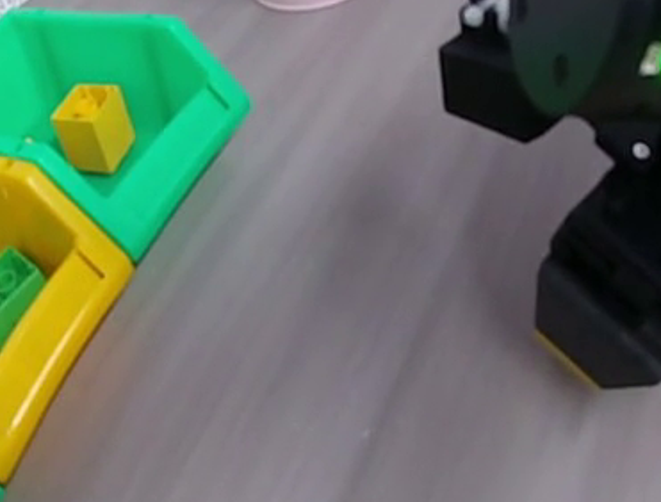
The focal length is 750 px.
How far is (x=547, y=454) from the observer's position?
10.95 inches

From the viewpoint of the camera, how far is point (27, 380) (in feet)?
0.951

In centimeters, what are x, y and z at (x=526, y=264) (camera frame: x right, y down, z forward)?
(9.2, 0.6, 34.2)

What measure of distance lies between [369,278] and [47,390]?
15.8cm

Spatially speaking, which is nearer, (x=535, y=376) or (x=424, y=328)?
(x=535, y=376)

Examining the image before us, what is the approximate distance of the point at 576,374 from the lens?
29.9 centimetres

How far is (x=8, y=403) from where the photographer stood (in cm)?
28.1

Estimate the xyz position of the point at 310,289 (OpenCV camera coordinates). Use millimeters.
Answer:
(-9, 18, 351)

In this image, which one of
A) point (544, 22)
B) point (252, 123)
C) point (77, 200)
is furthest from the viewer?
point (252, 123)

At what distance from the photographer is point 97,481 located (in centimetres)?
29.8

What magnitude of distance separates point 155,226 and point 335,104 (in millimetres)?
146

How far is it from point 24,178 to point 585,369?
251mm

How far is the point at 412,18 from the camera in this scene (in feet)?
1.612

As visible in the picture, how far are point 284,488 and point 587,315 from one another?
13.6cm

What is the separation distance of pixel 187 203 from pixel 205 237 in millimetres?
29

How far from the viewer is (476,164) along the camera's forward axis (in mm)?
389

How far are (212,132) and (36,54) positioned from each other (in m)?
0.155

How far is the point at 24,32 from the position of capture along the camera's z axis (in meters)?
0.428

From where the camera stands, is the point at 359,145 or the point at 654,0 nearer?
the point at 654,0

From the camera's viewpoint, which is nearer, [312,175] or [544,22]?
[544,22]

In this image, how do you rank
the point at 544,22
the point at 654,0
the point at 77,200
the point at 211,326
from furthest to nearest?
the point at 211,326, the point at 77,200, the point at 544,22, the point at 654,0

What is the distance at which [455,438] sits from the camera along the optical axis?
0.290m

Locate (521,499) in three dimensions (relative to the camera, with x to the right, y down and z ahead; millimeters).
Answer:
(71, 96, 268)
